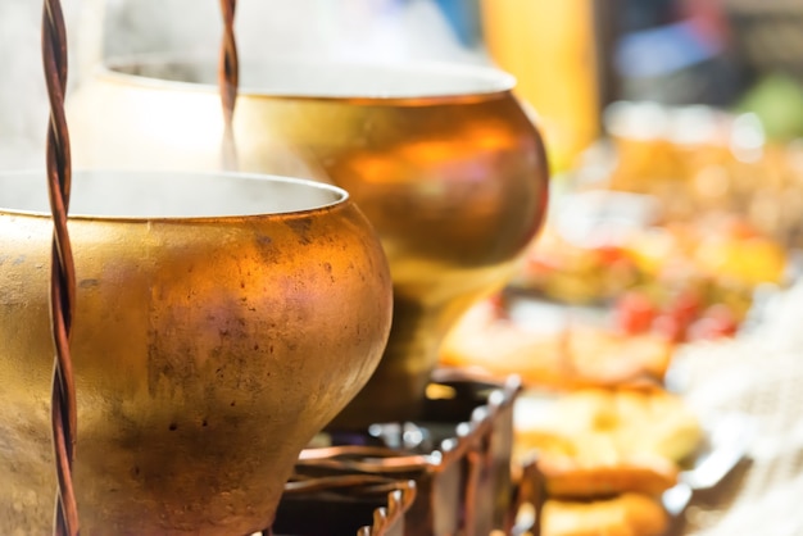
Q: Before I do anything, I need to know how wide the brass pot seen at (x=367, y=148) is. Use mm.
A: 254
Q: The pot rim seen at (x=358, y=95) is how far from the camera? Use mm.
A: 1034
Q: Depth to the brass pot seen at (x=367, y=148), please. Use mm.
A: 987
Q: What's the span of the pot rim seen at (x=358, y=95) along its longest direction? Use mm.
A: 255
